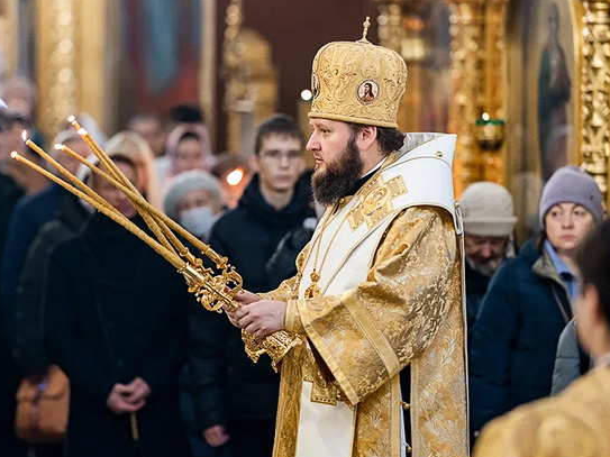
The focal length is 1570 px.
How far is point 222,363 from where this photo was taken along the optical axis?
19.5ft

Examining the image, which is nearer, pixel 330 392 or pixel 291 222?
pixel 330 392

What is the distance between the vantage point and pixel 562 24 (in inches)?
287

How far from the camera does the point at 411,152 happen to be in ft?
14.9

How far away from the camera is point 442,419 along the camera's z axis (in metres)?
4.37

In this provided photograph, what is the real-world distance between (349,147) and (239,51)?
32.1 feet

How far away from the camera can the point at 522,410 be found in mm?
2579

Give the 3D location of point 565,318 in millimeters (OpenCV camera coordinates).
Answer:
(862, 297, 5203)

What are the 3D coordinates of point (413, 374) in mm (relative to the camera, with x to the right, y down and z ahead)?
(302, 404, 4359)

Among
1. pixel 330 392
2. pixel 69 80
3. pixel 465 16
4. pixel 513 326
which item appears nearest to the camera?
pixel 330 392

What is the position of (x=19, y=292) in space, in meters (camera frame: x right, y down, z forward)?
(-1.29, 0.29, 7.15)

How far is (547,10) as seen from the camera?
7.54 metres

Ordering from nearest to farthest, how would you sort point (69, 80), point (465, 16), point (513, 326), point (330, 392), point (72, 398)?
point (330, 392), point (513, 326), point (72, 398), point (465, 16), point (69, 80)

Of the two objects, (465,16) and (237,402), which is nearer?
(237,402)

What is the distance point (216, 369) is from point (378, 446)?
164 centimetres

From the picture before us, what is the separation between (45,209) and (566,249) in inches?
133

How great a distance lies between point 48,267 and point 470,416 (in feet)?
6.11

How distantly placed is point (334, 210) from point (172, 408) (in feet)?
6.03

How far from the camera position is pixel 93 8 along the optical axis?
18.3 m

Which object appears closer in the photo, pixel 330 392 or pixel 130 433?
pixel 330 392

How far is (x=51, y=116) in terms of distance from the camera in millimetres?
18185

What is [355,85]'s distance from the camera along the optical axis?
4.51m

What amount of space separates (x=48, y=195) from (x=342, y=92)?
3.78 metres
